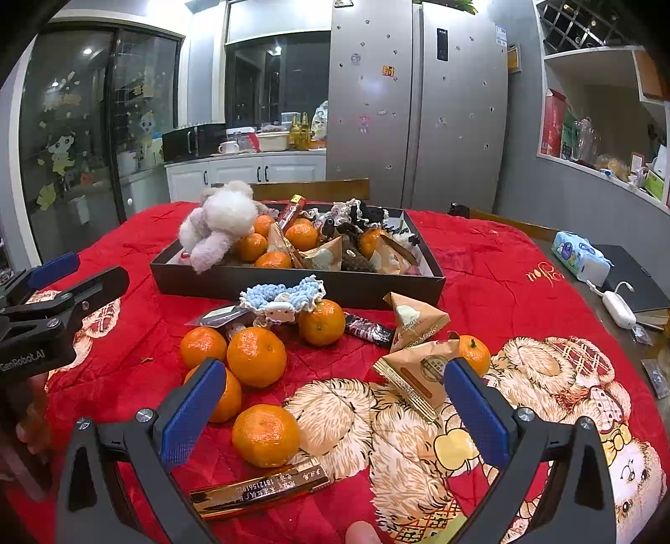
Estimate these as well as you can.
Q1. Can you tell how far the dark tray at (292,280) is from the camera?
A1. 0.229m

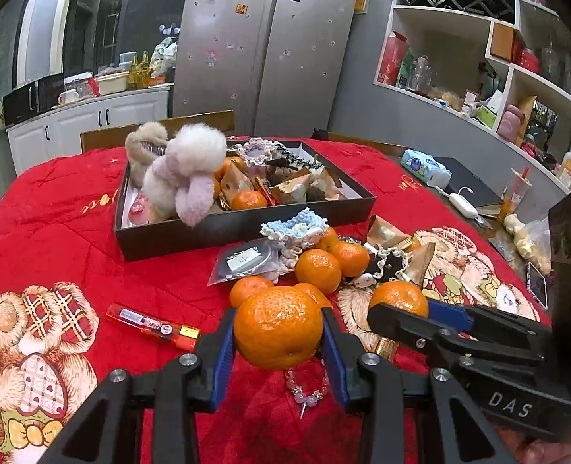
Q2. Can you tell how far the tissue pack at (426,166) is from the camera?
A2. 0.574m

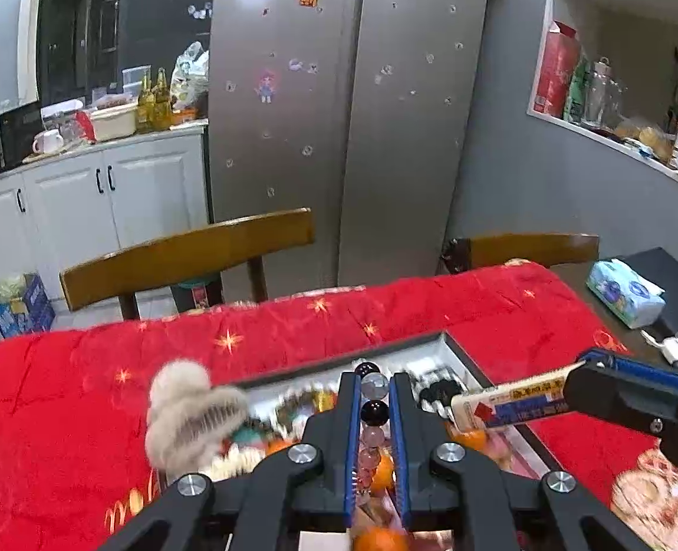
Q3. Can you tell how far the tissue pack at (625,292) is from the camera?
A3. 0.468m

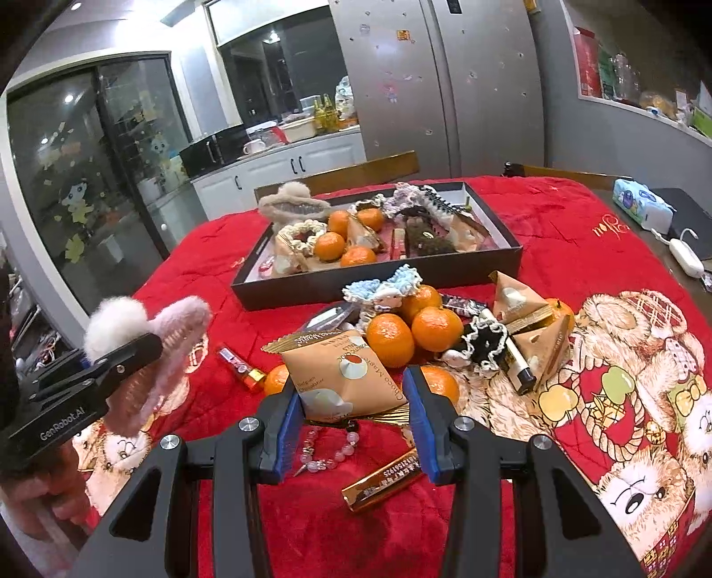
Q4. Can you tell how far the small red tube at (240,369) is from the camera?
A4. 0.229m

